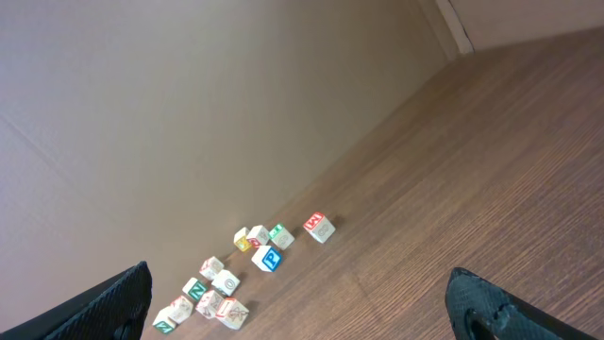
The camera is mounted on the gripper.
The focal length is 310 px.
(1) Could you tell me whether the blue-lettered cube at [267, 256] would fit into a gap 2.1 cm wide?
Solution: No
